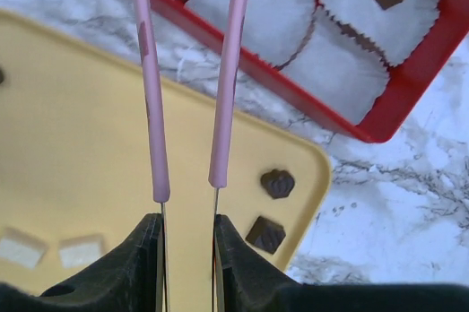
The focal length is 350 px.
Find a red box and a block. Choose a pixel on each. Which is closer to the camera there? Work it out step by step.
Red box: at (464, 4), depth ≈ 24.6 cm
Block: at (17, 247), depth ≈ 27.9 cm
Compare the depths: 24.6 < 27.9
Closer to the camera: red box
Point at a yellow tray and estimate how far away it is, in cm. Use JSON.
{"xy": [39, 156], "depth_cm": 27.6}
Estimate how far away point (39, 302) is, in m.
0.041
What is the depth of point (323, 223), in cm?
32.9
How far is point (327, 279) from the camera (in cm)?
34.7
